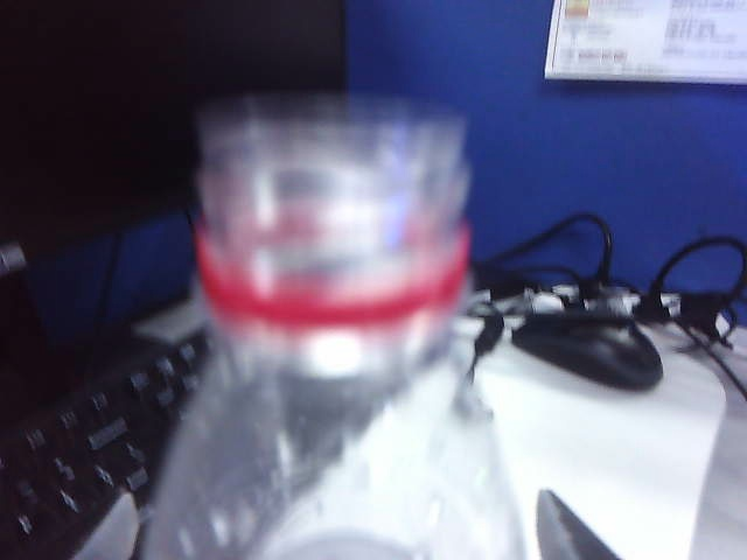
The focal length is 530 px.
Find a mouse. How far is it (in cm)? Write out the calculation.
Location: (605, 349)
Endpoints: (580, 375), (601, 314)
Span in the image = sqrt((601 - 580)^2 + (375 - 314)^2) = 65 px
Real span: about 4.7 cm
Distance from the camera = focal length * real span / span in the image = 530 * 4.7 / 65 = 38.3 cm
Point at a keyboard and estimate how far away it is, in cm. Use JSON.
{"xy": [97, 446], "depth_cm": 28.4}
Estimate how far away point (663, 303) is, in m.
0.466
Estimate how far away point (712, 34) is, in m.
0.469
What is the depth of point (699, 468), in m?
0.310
